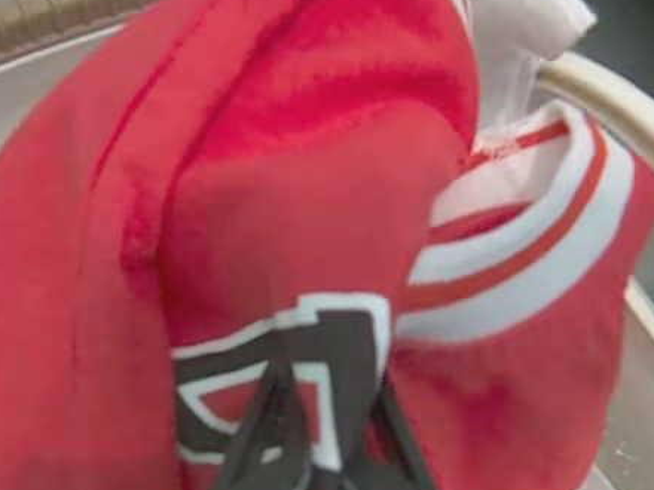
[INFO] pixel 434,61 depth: 12.2 cm
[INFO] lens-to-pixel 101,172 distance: 10.6 cm
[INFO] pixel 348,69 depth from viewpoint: 11.7 cm
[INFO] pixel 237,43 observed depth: 11.6 cm
